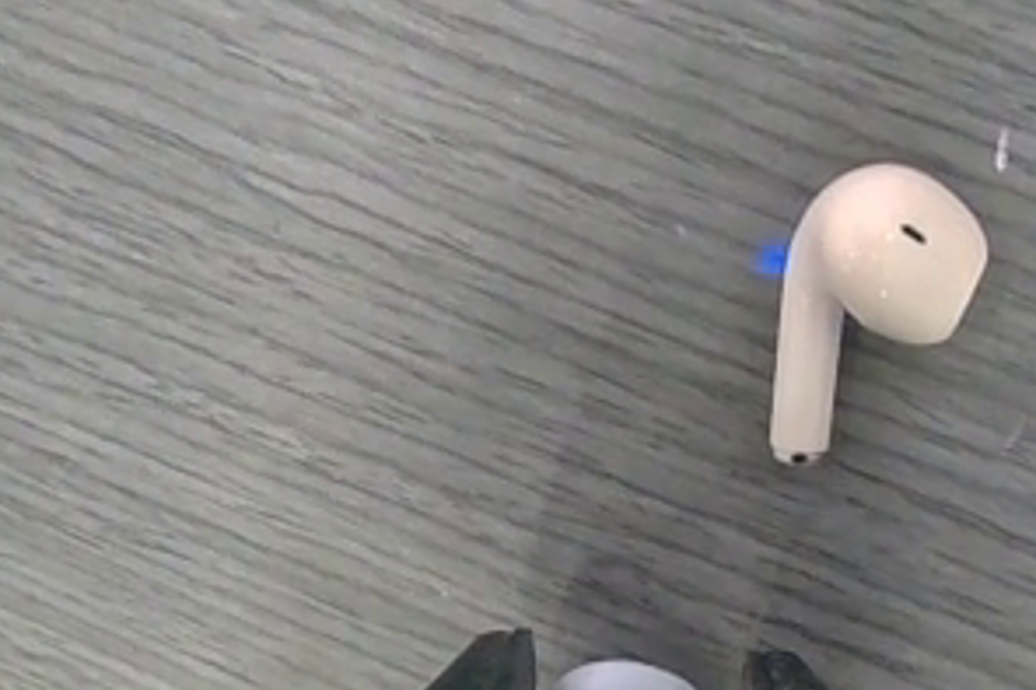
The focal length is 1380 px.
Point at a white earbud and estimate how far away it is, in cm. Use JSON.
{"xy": [887, 253], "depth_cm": 12.5}
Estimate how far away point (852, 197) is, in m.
0.126
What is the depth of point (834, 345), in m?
0.137
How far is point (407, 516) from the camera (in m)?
0.157
